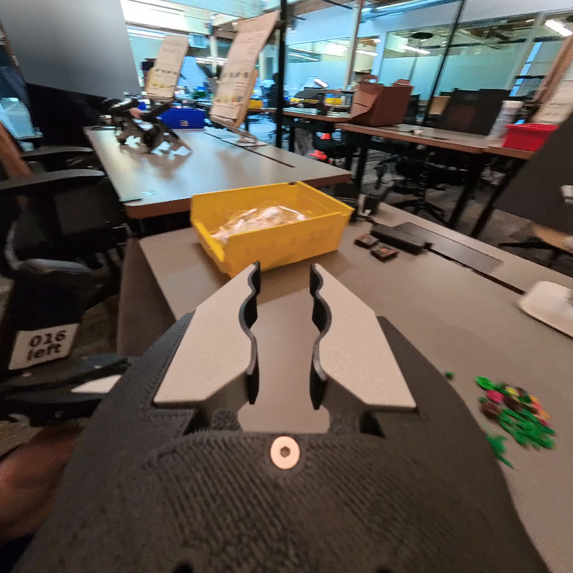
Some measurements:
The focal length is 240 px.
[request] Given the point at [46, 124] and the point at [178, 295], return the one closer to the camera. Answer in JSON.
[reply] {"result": "point at [178, 295]"}
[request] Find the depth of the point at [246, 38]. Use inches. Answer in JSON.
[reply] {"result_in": 42.6}
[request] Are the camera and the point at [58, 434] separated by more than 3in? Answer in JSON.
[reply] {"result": true}
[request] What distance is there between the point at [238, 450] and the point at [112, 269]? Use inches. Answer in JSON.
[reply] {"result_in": 52.5}
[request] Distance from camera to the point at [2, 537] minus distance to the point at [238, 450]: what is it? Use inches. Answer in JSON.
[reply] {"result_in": 4.3}
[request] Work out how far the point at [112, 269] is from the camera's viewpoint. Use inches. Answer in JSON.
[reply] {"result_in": 43.8}
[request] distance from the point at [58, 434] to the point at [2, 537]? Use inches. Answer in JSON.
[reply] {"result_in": 2.8}
